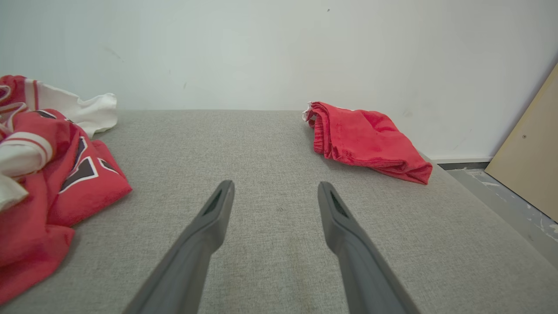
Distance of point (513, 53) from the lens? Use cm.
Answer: 66.8 cm
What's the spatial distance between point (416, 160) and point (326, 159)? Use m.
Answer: 0.107 m
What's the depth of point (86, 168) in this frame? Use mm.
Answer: 188 mm
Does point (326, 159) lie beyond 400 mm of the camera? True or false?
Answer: False
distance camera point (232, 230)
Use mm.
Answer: 185 mm
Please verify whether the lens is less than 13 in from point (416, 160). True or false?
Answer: True
